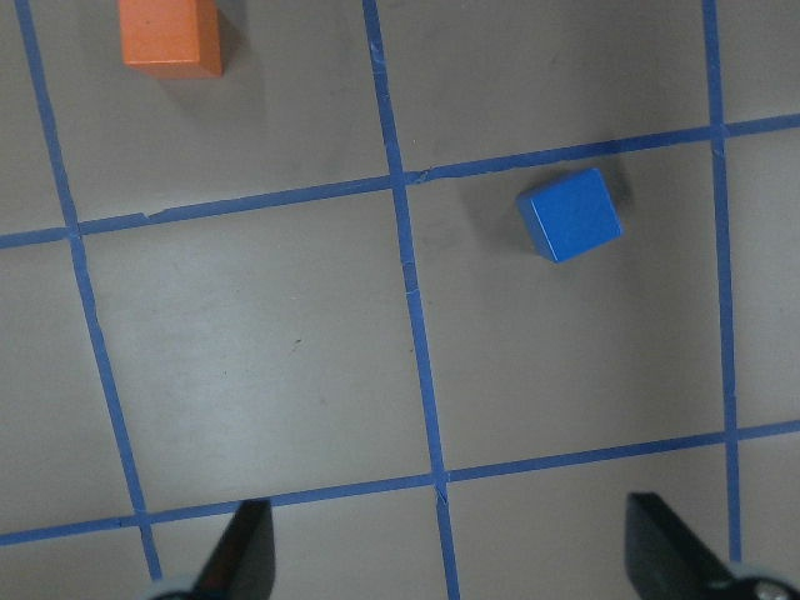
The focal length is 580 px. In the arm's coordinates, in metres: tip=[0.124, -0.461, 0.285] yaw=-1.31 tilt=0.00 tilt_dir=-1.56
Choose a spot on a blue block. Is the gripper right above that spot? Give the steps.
Blue block: pixel (570, 215)
Spot straight below the gripper: (417, 332)
Offset right in the image ≈ 0.102 m
Offset up in the image ≈ 0.086 m
Image right, in the arm's axes = (cos(yaw), sin(yaw)) = (cos(-1.31), sin(-1.31)) = (0.258, -0.966)
Image up, in the arm's axes = (-sin(yaw), cos(yaw)) = (0.966, 0.258)
Move = offset right · image right + offset up · image up = 0.102 · (0.258, -0.966) + 0.086 · (0.966, 0.258) = (0.109, -0.076) m
Target = tip + move = (0.124, -0.461) + (0.109, -0.076) = (0.233, -0.537) m
Distance to move = √(0.109² + (-0.076)²) = 0.133 m
Lined up (within 0.02 m)? 0.133 ≥ 0.02, so no
